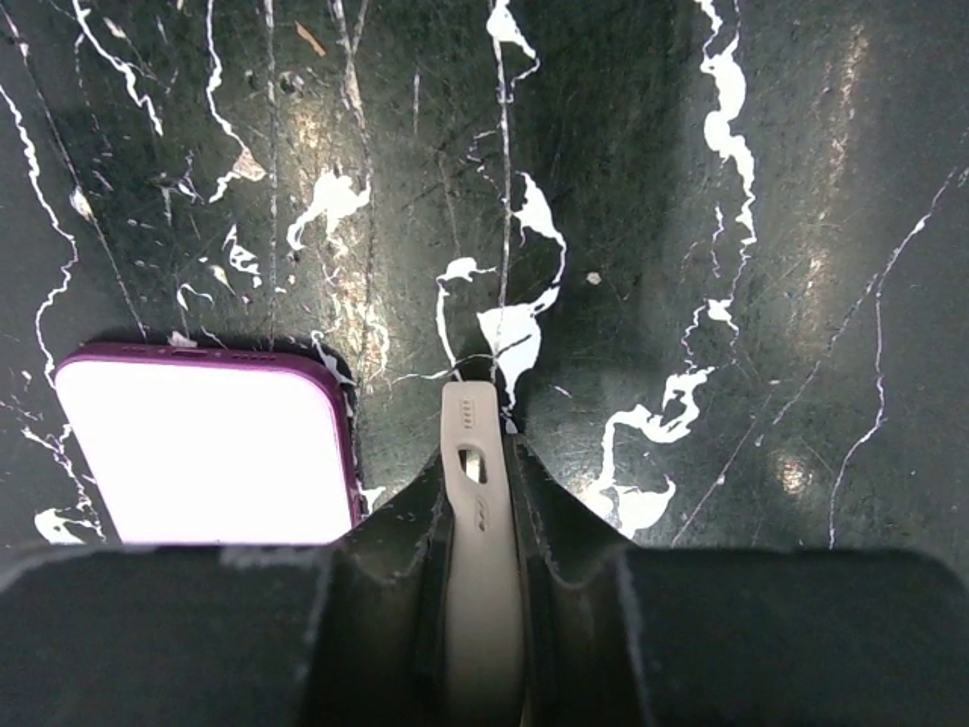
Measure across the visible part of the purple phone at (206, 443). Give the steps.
Real size ~ 7.1 cm
Opposite edges: (78, 443), (349, 445)
Apparent size = sqrt((349 - 78)**2 + (445 - 443)**2) = 271 px
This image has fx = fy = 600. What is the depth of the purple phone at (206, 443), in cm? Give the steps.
Distance = focal length * real size / apparent size = 600 * 7.1 / 271 = 15.7 cm
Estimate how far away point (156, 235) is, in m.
0.128
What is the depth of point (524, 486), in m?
0.106
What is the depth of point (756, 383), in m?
0.137
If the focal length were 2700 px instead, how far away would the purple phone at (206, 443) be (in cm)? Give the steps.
Distance = focal length * real size / apparent size = 2700 * 7.1 / 271 = 70.7 cm
